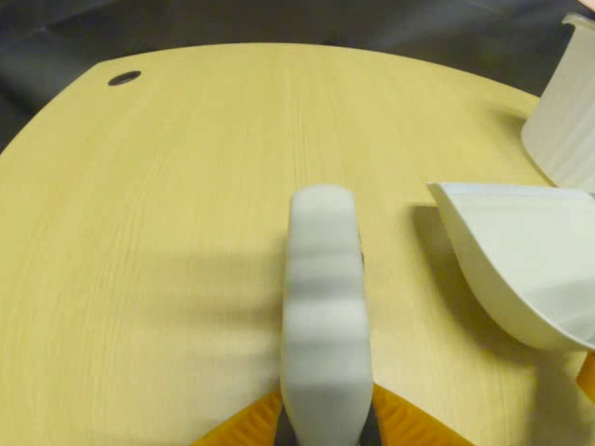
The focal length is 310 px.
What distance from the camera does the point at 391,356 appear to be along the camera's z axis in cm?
16.2

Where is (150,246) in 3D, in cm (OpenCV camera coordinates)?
(-10.7, 1.7, 20.4)

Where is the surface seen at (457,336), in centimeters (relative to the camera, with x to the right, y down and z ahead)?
(10.6, 8.4, 17.2)

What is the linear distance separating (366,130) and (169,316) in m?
0.266

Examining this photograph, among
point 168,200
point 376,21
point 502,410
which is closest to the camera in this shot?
point 502,410

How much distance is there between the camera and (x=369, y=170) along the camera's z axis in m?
0.264

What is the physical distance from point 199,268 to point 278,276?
2.13 inches

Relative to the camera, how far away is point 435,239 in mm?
220

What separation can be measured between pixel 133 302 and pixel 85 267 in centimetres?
5.9

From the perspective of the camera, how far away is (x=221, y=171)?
0.252 m

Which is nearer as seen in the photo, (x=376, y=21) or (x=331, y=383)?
(x=331, y=383)

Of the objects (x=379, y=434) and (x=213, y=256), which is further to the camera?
(x=213, y=256)

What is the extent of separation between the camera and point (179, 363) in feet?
0.504

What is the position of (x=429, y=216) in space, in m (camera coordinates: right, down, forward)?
(0.107, -0.008, 0.234)

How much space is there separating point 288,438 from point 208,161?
9.49 inches

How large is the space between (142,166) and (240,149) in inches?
3.71

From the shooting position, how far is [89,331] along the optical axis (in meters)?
0.161

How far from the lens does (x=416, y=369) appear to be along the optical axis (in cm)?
15.7

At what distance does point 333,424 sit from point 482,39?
2.450 ft

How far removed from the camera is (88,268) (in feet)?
0.626

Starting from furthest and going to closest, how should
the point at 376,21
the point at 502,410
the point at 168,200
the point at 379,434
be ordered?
1. the point at 376,21
2. the point at 168,200
3. the point at 502,410
4. the point at 379,434

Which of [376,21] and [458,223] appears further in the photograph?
[376,21]

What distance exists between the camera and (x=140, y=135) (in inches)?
11.46
